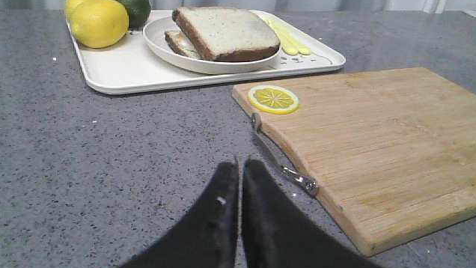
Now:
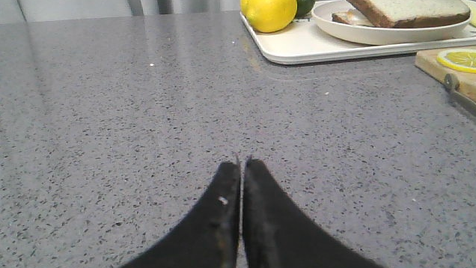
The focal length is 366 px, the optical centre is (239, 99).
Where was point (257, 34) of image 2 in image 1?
[83, 50]
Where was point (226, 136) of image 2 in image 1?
[31, 200]
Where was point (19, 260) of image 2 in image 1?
out of view
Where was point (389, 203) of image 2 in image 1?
hidden
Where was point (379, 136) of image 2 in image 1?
[189, 185]
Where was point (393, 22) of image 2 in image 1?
[214, 56]
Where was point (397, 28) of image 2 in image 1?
[218, 61]
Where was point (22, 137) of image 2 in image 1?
out of view
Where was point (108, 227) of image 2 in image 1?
out of view
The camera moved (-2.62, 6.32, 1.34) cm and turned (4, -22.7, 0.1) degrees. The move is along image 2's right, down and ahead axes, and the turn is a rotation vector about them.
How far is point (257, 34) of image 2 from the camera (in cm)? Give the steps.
Same point in image 1: (83, 50)
Lens distortion: small
Without the rotation = (83, 50) rotated by (-4, 22.7, -0.1) degrees = (237, 79)
Shift in y = 79 - 34 = 45 px
Pixels from centre = 79 - 99 = -20 px
Depth = (focal length * move down - pixels from centre * move ahead) / shift = (366 * 6.32 - (-20) * 1.34) / 45 = (2313.12 - (-26.8)) / 45 = 2339.92 / 45 = 52.0 cm
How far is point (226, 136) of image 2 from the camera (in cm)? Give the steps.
Same point in image 1: (31, 200)
Lens distortion: small
Without the rotation = (31, 200) rotated by (-4, 22.7, -0.1) degrees = (193, 214)
Shift in y = 214 - 136 = 78 px
Pixels from centre = 214 - 99 = 115 px
Depth = (focal length * move down - pixels from centre * move ahead) / shift = (366 * 6.32 - 115 * 1.34) / 78 = (2313.12 - 154.1) / 78 = 2159.02 / 78 = 27.7 cm
